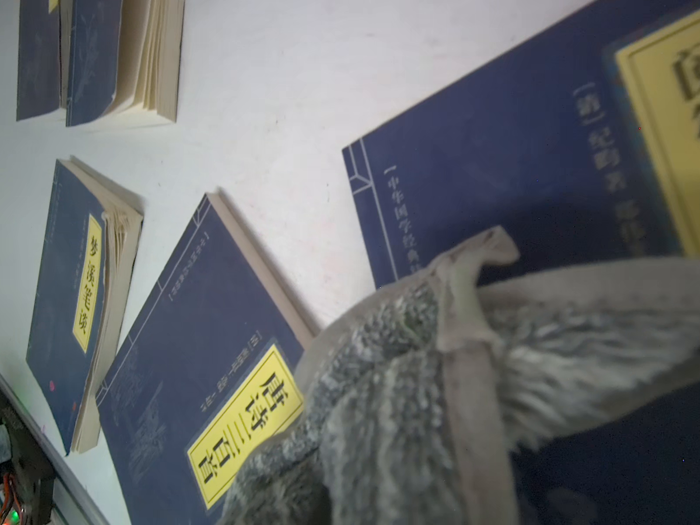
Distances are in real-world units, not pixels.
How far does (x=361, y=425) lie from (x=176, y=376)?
0.516 ft

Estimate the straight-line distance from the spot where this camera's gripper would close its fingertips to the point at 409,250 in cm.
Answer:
6.1

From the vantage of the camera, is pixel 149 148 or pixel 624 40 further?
pixel 149 148

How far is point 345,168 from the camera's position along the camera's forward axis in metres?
0.128

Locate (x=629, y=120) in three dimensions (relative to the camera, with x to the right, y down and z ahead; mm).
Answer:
(81, -38, 82)

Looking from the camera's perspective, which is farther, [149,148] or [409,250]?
[149,148]

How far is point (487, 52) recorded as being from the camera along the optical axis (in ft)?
0.333

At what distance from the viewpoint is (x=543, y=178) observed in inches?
3.61

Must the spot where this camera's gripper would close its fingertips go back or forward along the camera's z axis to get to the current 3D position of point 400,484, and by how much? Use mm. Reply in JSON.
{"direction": "back", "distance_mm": 39}

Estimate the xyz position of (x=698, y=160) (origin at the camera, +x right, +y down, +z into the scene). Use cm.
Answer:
(9.3, -2.5, 7.5)

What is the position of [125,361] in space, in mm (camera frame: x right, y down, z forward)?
(-155, 64, 209)

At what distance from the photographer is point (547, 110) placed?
91mm

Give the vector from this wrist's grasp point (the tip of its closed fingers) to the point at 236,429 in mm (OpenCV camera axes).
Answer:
(-62, 29, 58)

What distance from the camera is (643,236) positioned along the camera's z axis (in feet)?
0.262

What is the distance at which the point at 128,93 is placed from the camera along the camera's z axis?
18.7 centimetres

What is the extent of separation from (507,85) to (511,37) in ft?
0.051

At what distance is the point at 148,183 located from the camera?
8.16 inches

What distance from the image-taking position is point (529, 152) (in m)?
0.094

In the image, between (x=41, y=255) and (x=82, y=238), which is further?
(x=41, y=255)

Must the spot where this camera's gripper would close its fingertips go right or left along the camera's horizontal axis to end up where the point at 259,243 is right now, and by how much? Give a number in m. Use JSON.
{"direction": "left", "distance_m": 0.052}

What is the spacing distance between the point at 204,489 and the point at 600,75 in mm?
243

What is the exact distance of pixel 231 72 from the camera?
0.545 feet

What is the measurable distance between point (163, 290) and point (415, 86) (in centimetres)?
17.7

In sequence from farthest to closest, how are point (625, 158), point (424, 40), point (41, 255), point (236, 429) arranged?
point (41, 255) → point (236, 429) → point (424, 40) → point (625, 158)

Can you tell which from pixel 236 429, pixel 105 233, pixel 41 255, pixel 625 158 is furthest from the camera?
pixel 41 255

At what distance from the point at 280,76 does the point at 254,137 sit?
0.102ft

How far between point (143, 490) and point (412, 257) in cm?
22.7
